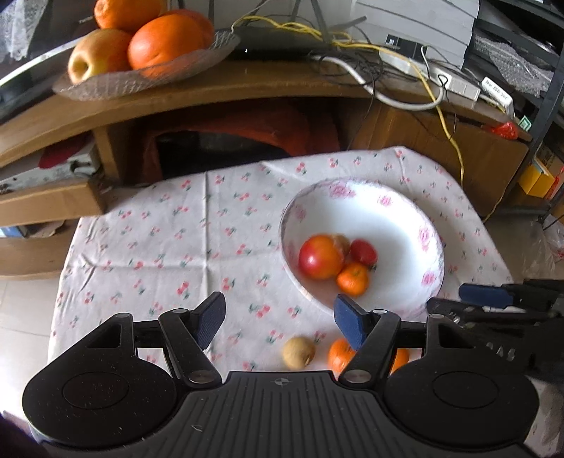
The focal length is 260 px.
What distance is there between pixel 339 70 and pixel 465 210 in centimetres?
28.0

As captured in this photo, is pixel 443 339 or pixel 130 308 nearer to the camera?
pixel 443 339

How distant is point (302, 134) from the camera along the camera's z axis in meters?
0.403

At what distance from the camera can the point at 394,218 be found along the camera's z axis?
0.992 feet

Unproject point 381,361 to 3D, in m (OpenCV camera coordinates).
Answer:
(0.029, 0.036, 0.066)

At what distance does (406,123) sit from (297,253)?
0.274 metres

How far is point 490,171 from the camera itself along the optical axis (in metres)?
0.437

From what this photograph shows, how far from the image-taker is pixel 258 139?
1.177 ft

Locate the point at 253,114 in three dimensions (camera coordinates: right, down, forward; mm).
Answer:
(-42, -190, 373)

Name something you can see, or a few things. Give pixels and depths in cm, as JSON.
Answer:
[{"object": "small red fruit", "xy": [363, 252], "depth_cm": 25.5}, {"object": "large red-orange fruit", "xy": [321, 257], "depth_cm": 23.0}, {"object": "cherry-print tablecloth", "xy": [158, 246], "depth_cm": 27.4}, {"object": "orange mandarin", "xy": [339, 354], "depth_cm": 19.8}, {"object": "tan longan", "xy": [298, 353], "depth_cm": 19.8}, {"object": "small mandarin", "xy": [352, 278], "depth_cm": 23.5}]

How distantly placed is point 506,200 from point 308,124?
0.735 m

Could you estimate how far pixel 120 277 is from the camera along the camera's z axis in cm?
24.5

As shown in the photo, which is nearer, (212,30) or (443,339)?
(443,339)

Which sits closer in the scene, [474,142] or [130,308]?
[130,308]

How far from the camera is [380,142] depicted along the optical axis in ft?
1.257

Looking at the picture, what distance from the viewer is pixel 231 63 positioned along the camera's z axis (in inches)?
12.02

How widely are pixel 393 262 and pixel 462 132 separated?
303mm

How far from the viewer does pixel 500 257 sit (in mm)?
288
